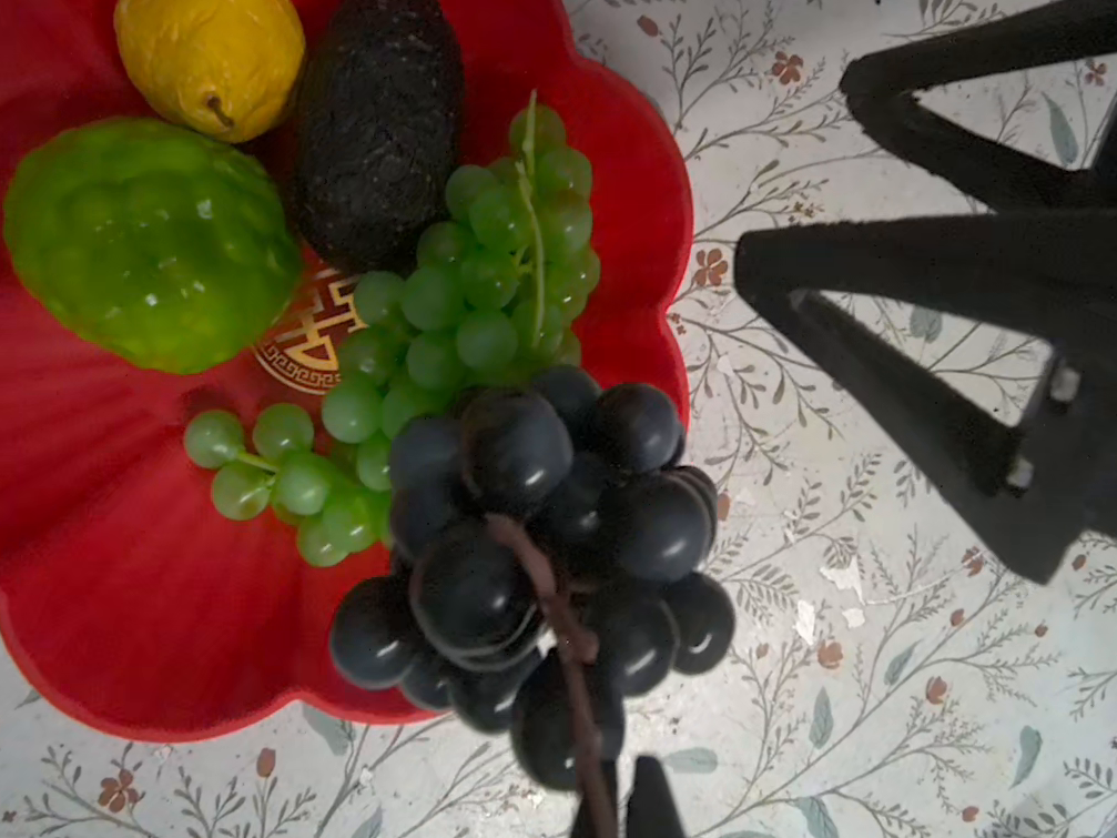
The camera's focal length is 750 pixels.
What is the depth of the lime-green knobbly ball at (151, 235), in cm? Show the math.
Real size ≈ 6.1 cm
Opposite edges: (98, 346), (201, 135)
Apparent size = √((201 - 98)² + (346 - 135)²) = 235 px
Depth = focal length × real size / apparent size = 750 × 6.1 / 235 = 19.5 cm
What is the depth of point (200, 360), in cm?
22.5
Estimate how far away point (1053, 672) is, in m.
0.357
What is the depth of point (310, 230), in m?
0.233
